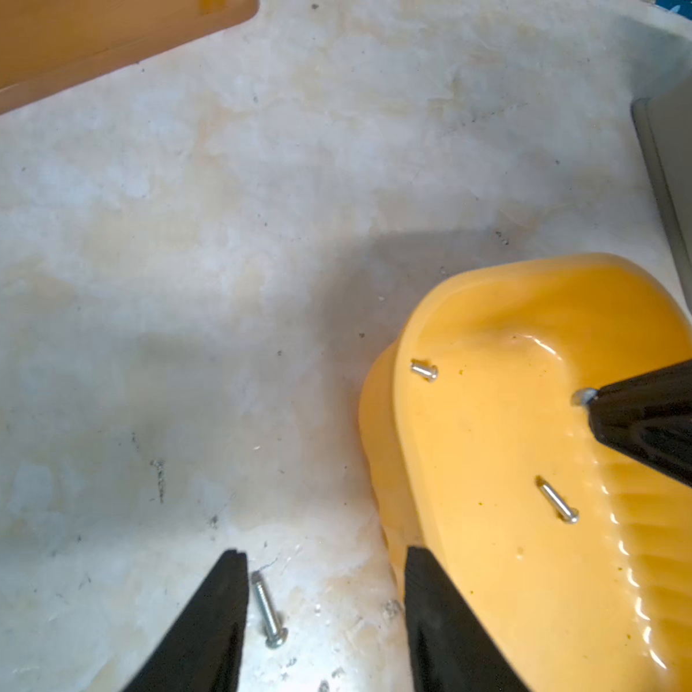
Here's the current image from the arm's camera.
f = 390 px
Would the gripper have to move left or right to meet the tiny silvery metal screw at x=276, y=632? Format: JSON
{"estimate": "left"}

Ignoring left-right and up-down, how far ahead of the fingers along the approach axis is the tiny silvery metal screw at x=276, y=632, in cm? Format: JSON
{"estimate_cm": 2.8}

